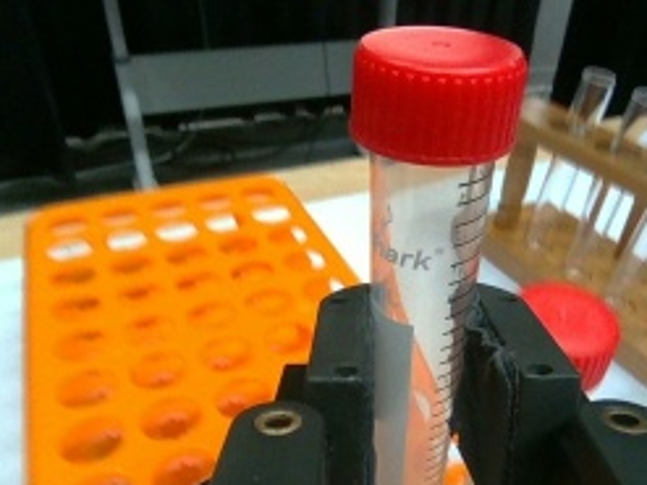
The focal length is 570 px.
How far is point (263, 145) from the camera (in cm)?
201.4
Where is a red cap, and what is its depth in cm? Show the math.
Position in the image: (438, 74)
Endpoints: (352, 95), (522, 95)
Apparent size = 522 - 352 = 170 px
Actual size: about 1.8 cm
Depth = focal length * actual size / apparent size = 570 * 1.8 / 170 = 6.0 cm
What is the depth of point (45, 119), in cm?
140.5
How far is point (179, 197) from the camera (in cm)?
28.4
